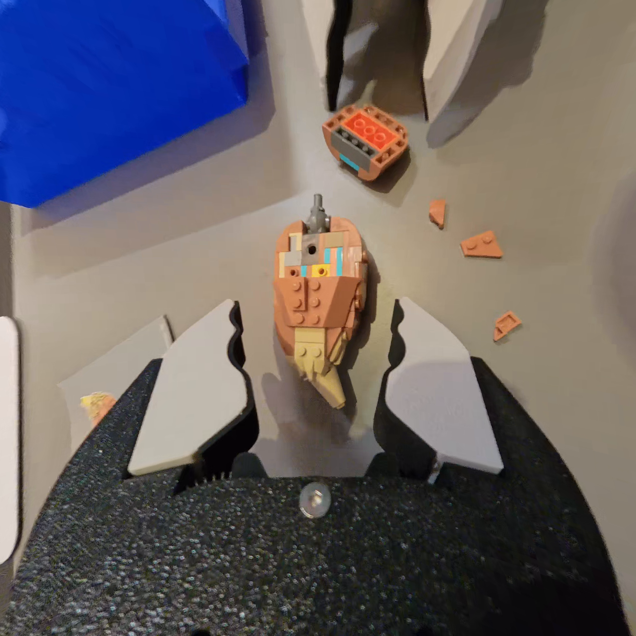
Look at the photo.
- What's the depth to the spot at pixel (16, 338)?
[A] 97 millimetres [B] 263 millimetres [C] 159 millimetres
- B
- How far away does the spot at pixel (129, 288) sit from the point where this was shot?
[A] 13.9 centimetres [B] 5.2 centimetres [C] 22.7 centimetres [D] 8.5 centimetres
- C
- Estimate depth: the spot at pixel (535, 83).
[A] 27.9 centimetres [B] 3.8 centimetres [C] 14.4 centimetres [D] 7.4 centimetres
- C
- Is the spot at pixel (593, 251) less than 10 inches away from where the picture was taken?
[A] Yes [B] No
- A
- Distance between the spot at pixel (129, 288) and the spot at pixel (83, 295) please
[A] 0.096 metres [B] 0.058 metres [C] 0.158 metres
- B
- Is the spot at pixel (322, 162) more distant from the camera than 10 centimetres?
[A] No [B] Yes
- B
